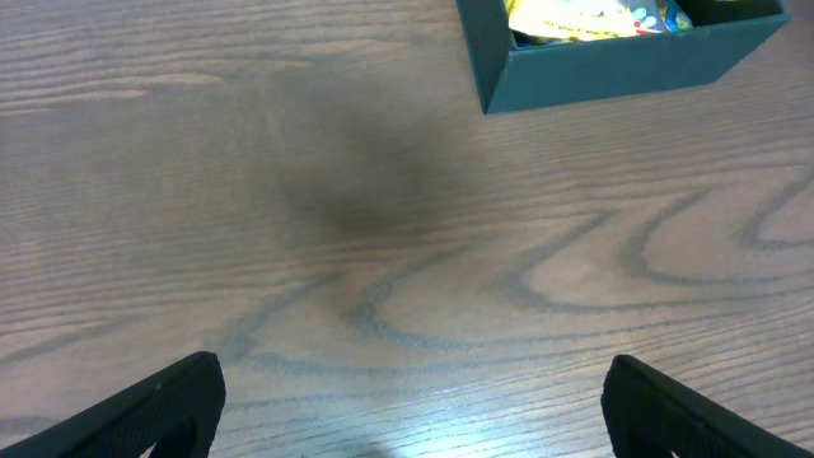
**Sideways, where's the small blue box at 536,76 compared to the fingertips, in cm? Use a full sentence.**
Relative to the jaws, the side-to-side position of the small blue box at 536,76 is 8.9 cm right.

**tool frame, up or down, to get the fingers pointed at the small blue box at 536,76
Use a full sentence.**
For pointing at the small blue box at 536,76, the required vertical shift in the gripper's own frame is up.

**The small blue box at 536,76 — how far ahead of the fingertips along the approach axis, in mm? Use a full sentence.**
The small blue box at 536,76 lies ahead of the gripper tips, along the gripper axis, by 239 mm.

